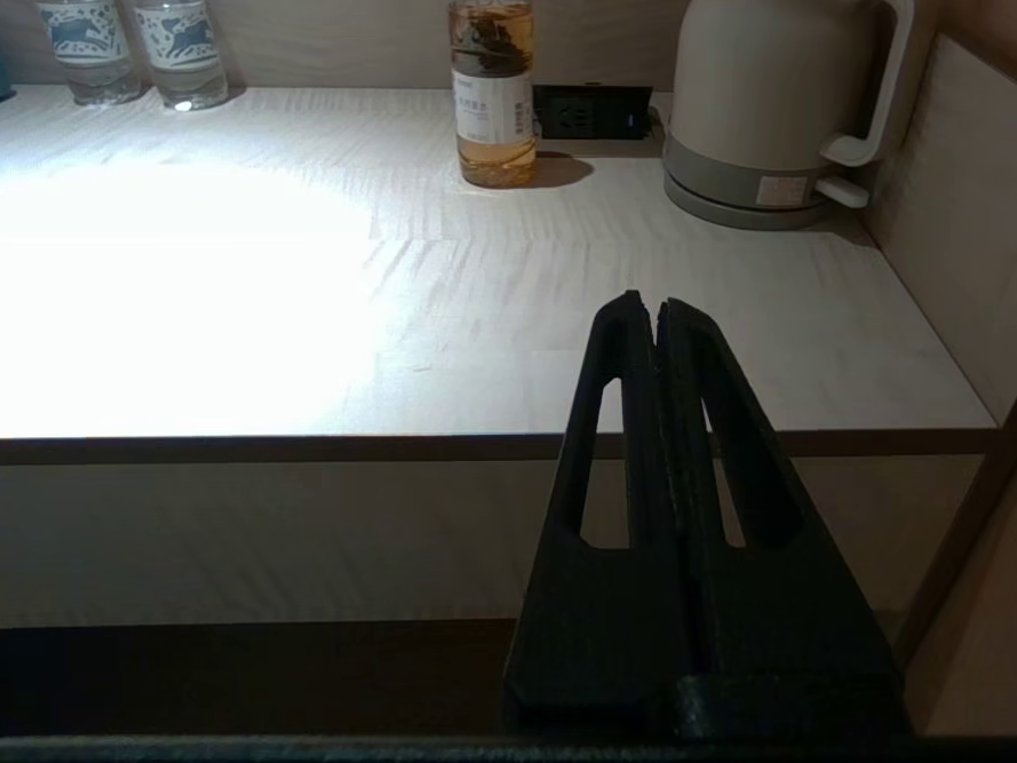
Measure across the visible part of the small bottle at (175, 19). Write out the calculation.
Physical span ≈ 6.3 cm
Edge pixels: (139, 30), (207, 11)
Span in pixels = √((207 - 139)² + (30 - 11)²) = 71 px
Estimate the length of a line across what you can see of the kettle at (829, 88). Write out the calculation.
Physical span ≈ 16.8 cm
Edge pixels: (676, 67), (913, 100)
Span in pixels = √((913 - 676)² + (100 - 67)²) = 239 px
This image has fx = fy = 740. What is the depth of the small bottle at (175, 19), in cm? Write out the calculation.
Depth = focal length · physical span / span in pixels = 740 · 6.3 / 71 = 65.7 cm
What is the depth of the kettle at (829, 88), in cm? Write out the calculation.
Depth = focal length · physical span / span in pixels = 740 · 16.8 / 239 = 52.0 cm
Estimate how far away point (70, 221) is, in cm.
53.5
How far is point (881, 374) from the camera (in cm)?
43.6
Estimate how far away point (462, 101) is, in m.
0.562
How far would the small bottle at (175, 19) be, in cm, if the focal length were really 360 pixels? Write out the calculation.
Depth = focal length · physical span / span in pixels = 360 · 6.3 / 71 = 31.9 cm
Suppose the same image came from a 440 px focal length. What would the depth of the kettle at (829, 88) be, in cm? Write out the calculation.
Depth = focal length · physical span / span in pixels = 440 · 16.8 / 239 = 30.9 cm
